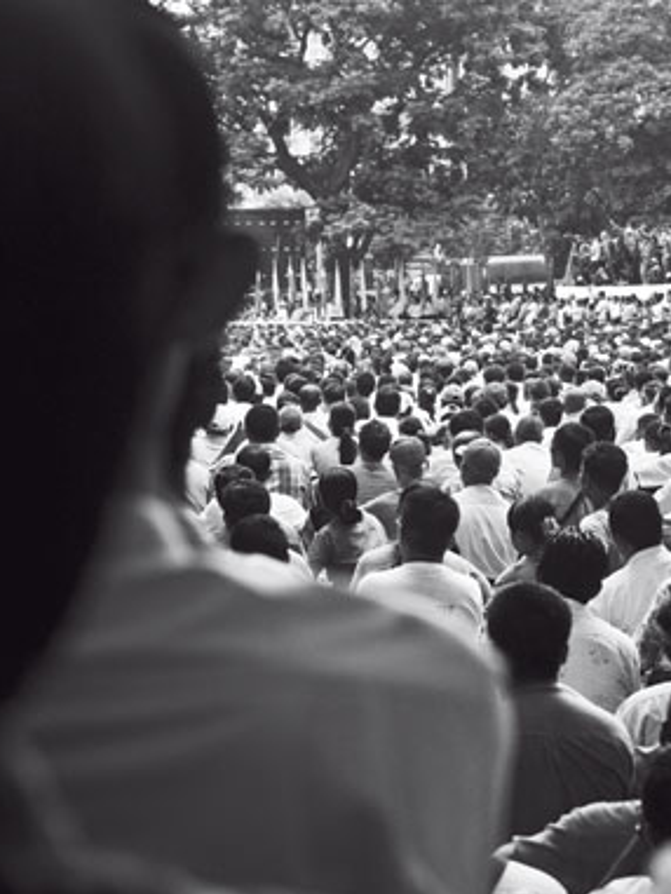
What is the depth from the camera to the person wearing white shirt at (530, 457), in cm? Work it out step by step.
Edge pixels: (519, 417), (535, 492)
True span across the view ≈ 37.3 cm
Apparent span = √((535 - 519)² + (492 - 417)²) = 77 px
Focal length ≈ 2070 px
Depth = focal length × true span / apparent span = 2070 × 37.3 / 77 = 1002.7 cm
